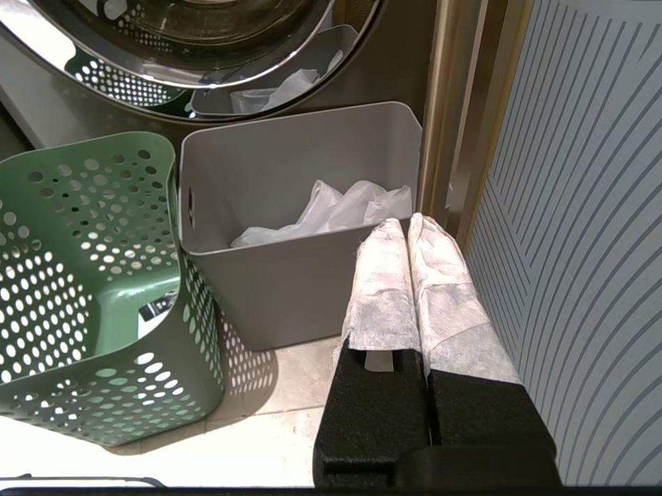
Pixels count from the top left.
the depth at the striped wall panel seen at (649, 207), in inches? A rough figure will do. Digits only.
8
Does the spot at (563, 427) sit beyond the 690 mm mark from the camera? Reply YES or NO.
NO
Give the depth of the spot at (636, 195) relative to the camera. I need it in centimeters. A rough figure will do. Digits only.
21
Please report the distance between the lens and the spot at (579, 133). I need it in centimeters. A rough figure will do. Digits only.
25
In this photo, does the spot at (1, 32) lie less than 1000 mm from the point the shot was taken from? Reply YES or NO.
YES
